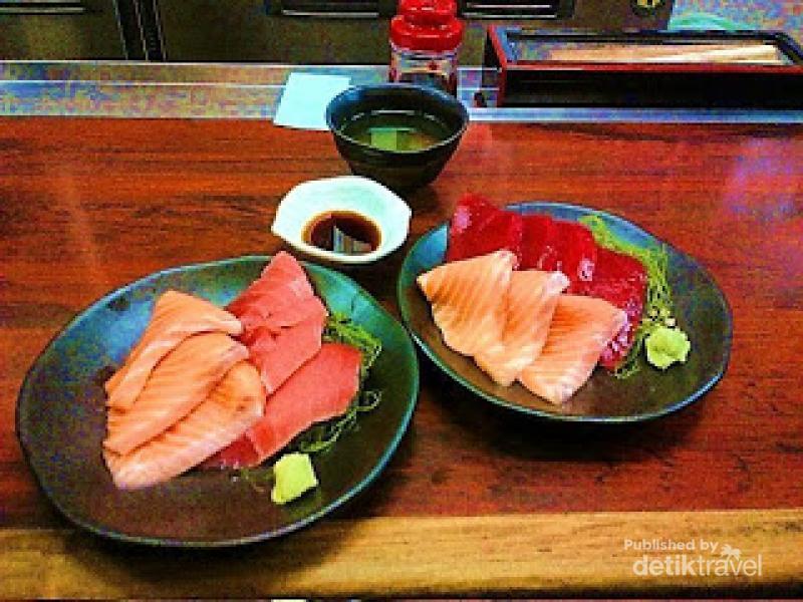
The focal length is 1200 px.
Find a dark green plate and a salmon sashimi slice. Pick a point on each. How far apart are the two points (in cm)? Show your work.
Dark green plate: pixel (198, 492), depth ~ 62.7 cm
Salmon sashimi slice: pixel (195, 431), depth ~ 64.0 cm
Difference in the image plane ~ 3.0 cm
Depth difference = 64.0 - 62.7 = 1.3 cm
Distance = sqrt(difference in the image plane**2 + depth difference**2) = sqrt(3.0**2 + 1.3**2) = 3.3 cm
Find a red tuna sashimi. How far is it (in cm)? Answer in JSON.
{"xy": [298, 405], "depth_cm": 65.8}
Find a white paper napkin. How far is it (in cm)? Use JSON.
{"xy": [308, 99], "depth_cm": 99.7}
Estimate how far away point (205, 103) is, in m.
0.981
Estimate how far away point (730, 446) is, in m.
0.689
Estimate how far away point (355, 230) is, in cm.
81.0
